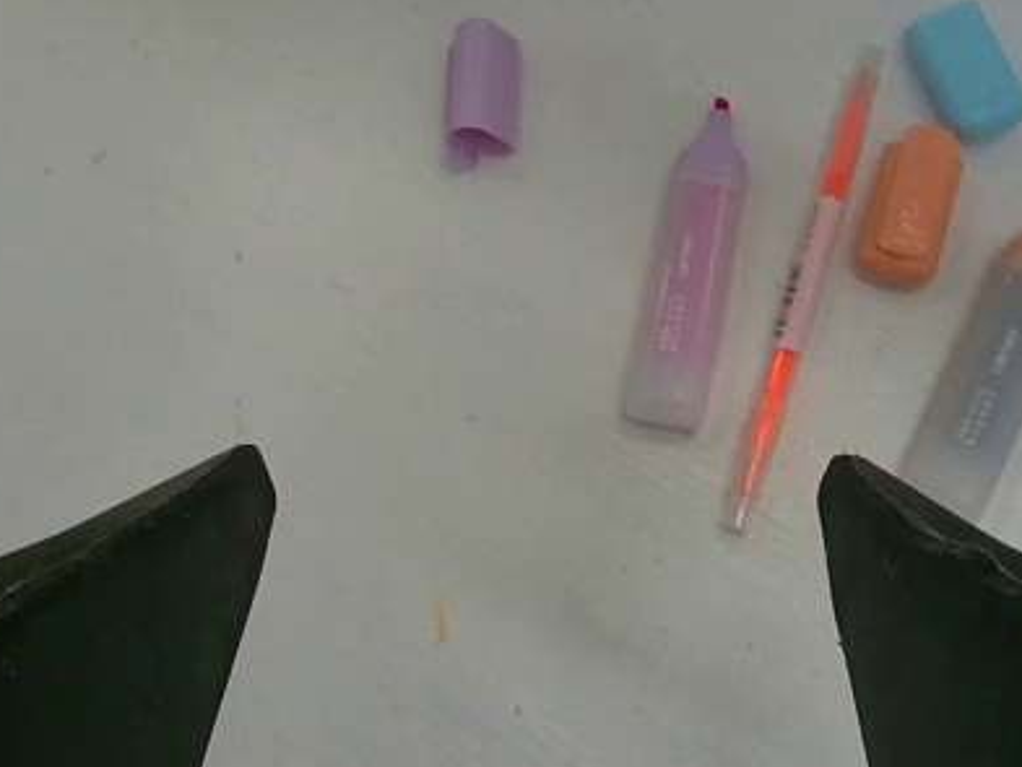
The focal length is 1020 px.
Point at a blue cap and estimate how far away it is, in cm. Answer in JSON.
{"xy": [966, 68], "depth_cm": 29.7}
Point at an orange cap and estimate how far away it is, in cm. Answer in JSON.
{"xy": [908, 206], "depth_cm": 29.1}
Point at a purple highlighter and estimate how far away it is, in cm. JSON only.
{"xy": [685, 274], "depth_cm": 29.8}
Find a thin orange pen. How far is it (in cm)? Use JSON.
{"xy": [799, 326], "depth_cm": 29.6}
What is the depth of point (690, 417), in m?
0.297
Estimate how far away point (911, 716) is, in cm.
11.2
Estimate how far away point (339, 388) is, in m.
0.318
